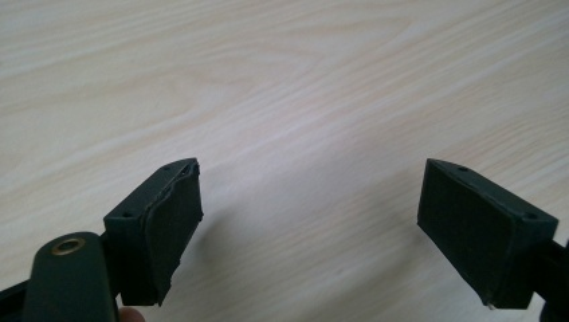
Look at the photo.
<question>Could you figure out which of point (x=497, y=16) and point (x=167, y=195) is farther away?</question>
<answer>I'd go with point (x=497, y=16).</answer>
<question>Which of these two is further from the camera: point (x=83, y=260), point (x=358, y=145)?</question>
<answer>Point (x=358, y=145) sits farther back.</answer>
<question>Checking: how far is point (x=415, y=244) from my camera right now?</question>
<answer>Roughly 10.7 centimetres.</answer>
<question>distance from camera to point (x=251, y=208)?</question>
<answer>Roughly 11.5 centimetres.</answer>
<question>what is distance between point (x=121, y=69) and point (x=83, y=260)</question>
<answer>approx 12.5 centimetres</answer>
